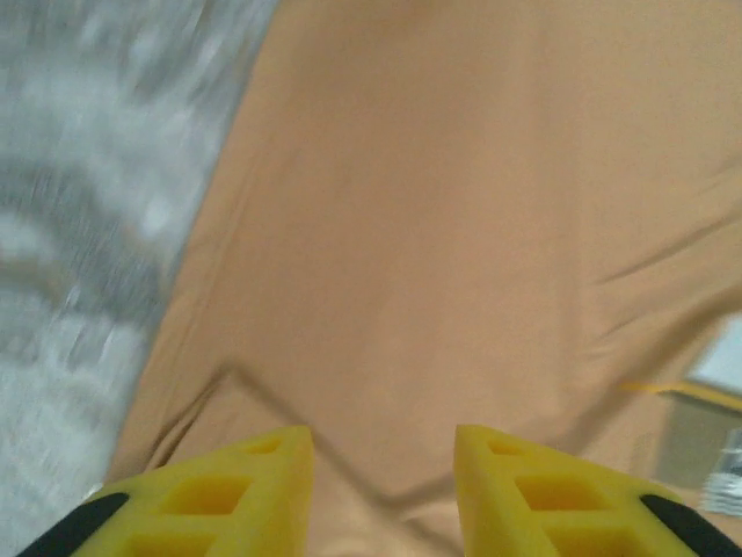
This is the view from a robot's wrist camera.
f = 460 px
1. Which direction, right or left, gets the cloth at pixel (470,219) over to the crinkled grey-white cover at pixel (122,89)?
Left.
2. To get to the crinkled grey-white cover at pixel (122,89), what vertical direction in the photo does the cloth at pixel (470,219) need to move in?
Up.
